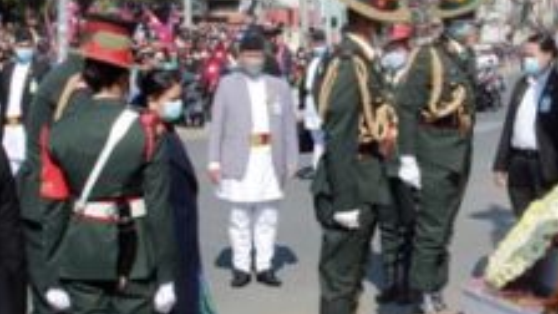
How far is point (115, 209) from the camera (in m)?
5.242
